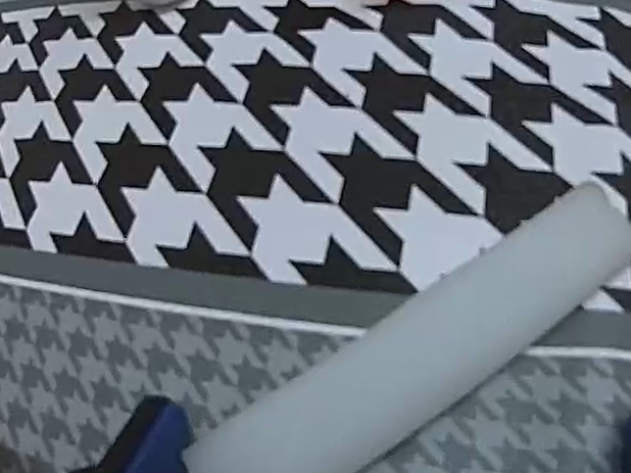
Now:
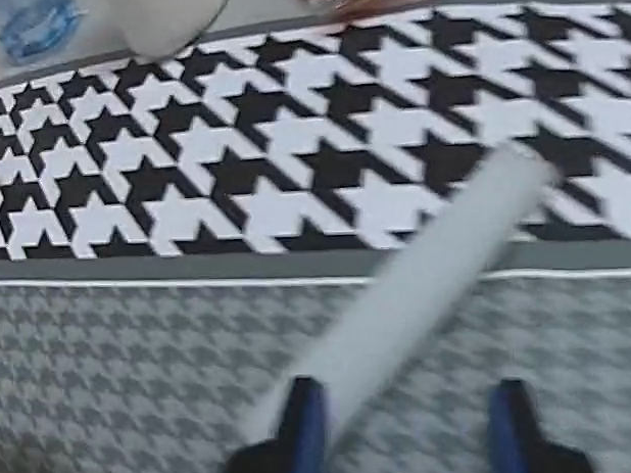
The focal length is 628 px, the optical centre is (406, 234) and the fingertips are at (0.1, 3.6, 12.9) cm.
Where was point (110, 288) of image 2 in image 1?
[73, 298]
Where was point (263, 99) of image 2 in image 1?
[284, 75]
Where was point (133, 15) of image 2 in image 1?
out of view
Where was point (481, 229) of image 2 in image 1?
[563, 287]
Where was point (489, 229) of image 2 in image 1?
[573, 288]
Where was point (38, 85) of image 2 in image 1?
[9, 19]
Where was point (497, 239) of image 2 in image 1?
[580, 304]
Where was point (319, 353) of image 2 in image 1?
[351, 429]
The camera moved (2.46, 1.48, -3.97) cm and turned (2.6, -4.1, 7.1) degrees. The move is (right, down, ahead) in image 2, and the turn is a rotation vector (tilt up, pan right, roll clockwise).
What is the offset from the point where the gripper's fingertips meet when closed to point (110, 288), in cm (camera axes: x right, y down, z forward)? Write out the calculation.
Same point in image 1: (73, 298)
Lens distortion: noticeable, but triangulation still works here
With the camera's turn undone = (73, 298) rotated by (-2.6, 4.1, -7.1) degrees = (138, 361)
Parallax in y = 361 − 288 = 73 px
Pixels from centre = 361 − 234 = 127 px
Depth = (focal length × move down − pixels from centre × move ahead) / parallax = (628 × 1.48 − 127 × (-3.97)) / 73 = (929.44 − (-504.19)) / 73 = 1433.63 / 73 = 19.6 cm
Right of the camera ≈ -10.1 cm
Down from the camera ≈ 1.8 cm
From the fingertips = (right, down, depth) − fingertips = (-10.1, 1.8, 19.6) − (0.1, 3.6, 12.9) = (-10.2, -1.8, 6.7) cm
Between the fingers? no
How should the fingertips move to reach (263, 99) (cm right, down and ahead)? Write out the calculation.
Same point in image 1: (284, 75)
Lens distortion: small
With the camera's turn undone = (284, 75) rotated by (-2.6, 4.1, -7.1) degrees = (314, 120)
Parallax in x = 314 − 263 = 51 px
Pixels from centre = 314 − 406 = -92 px
Depth = (focal length × move right − pixels from centre × move ahead) / parallax = (628 × 2.46 − (-92) × (-3.97)) / 51 = (1544.88 − 365.24) / 51 = 1179.64 / 51 = 23.1 cm
Right of the camera ≈ -5.4 cm
Down from the camera ≈ -5.2 cm
From the fingertips = (right, down, depth) − fingertips = (-5.4, -5.2, 23.1) − (0.1, 3.6, 12.9) = (-5.5, -8.8, 10.2) cm
Between the fingers? no
